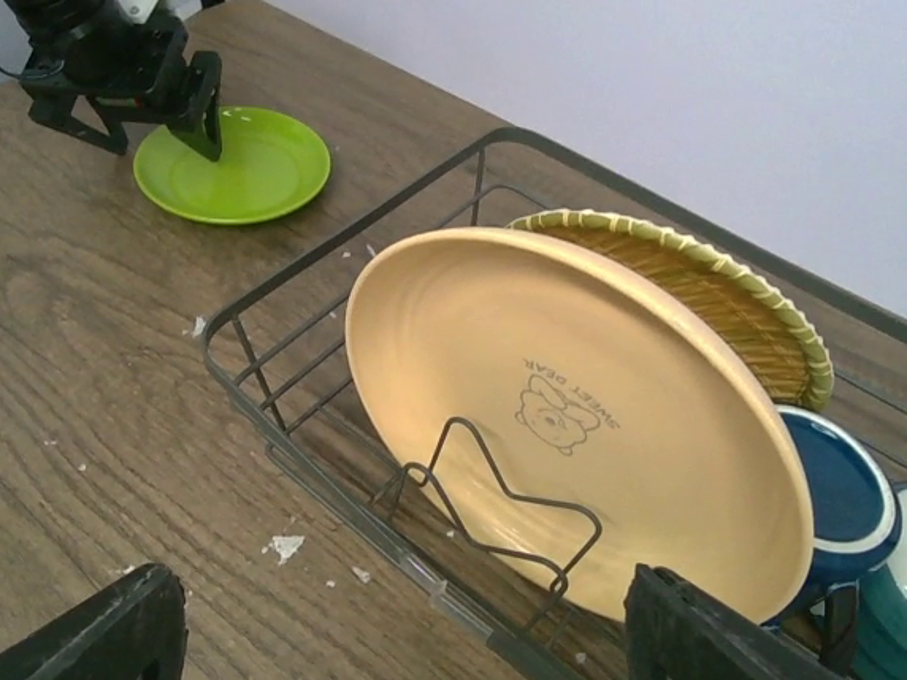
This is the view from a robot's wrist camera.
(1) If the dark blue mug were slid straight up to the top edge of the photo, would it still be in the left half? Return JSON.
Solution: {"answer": "no"}
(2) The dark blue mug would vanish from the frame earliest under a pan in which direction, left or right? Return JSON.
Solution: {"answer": "left"}
